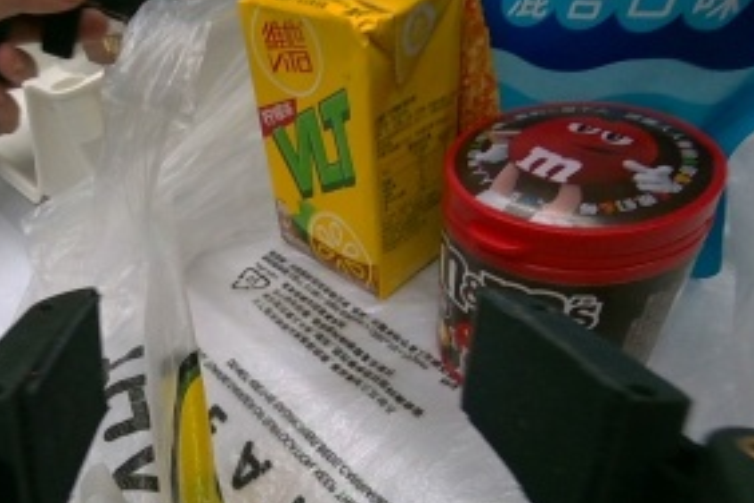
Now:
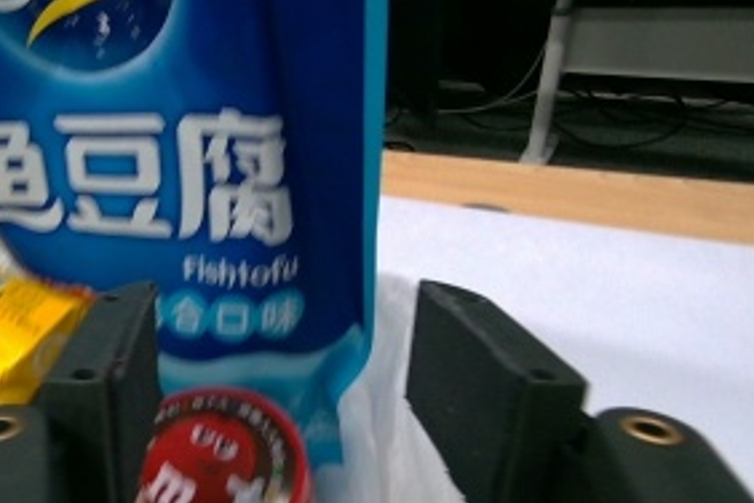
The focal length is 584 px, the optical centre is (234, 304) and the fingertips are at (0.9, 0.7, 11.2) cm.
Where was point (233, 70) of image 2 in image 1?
out of view
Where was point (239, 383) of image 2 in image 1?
[621, 100]
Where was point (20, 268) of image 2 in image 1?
out of view
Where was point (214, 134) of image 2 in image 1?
out of view
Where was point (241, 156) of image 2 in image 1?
out of view
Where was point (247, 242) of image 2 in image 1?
out of view
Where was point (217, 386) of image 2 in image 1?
[591, 101]
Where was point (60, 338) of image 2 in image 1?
[431, 12]
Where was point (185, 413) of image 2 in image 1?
[555, 115]
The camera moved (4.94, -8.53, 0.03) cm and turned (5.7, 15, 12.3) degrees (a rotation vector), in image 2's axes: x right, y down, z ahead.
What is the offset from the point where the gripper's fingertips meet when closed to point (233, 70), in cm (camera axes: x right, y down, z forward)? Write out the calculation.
In image 1: out of view, so can't triangulate
Depth by eye ~ 14.3 cm
Right of the camera = (x - centre x) * depth / focal length = (233 - 234) * 14.3 / 584 = 0.0 cm
Down from the camera = (y - centre y) * depth / focal length = (70 - 304) * 14.3 / 584 = -5.7 cm
From the fingertips = (right, down, depth) - fingertips = (0.0, -5.7, 14.3) - (0.9, 0.7, 11.2) = (-0.9, -6.4, 3.1) cm
If I closed now, would that point be between the fingertips? no
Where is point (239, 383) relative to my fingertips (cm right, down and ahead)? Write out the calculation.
In image 1: (621, 100)
Lens distortion: small
Without the rotation = (621, 100) rotated by (-5.7, -15, -12.3) degrees = (385, 131)
Shift in y = 131 - 383 = -252 px
Pixels from centre = 131 - 304 = -173 px
Depth = (focal length * move down - pixels from centre * move ahead) / shift = (584 * (-8.53) - (-173) * 0.03) / (-252) = (-4981.52 - (-5.19)) / (-252) = -4976.33 / (-252) = 19.7 cm
Right of the camera = (x - centre x) * depth / focal length = (239 - 234) * 19.7 / 584 = 0.2 cm
Down from the camera = (y - centre y) * depth / focal length = (383 - 304) * 19.7 / 584 = 2.7 cm
From the fingertips = (right, down, depth) - fingertips = (0.2, 2.7, 19.7) - (0.9, 0.7, 11.2) = (-0.7, 2.0, 8.5) cm
If I closed now, would that point be between the fingertips? no
